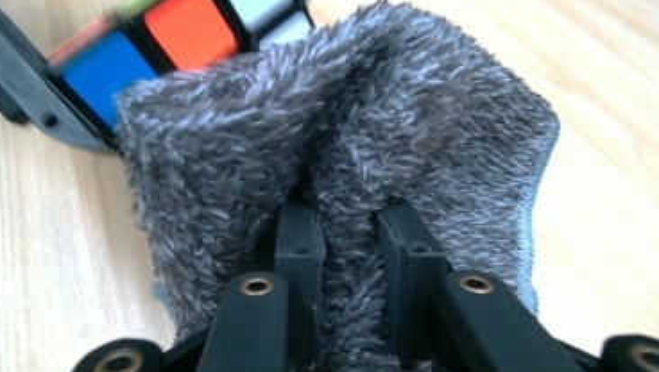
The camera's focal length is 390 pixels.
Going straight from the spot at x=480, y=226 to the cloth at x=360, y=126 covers four centimetres.
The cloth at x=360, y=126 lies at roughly nine centimetres from the camera.
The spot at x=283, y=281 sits seven centimetres from the camera.
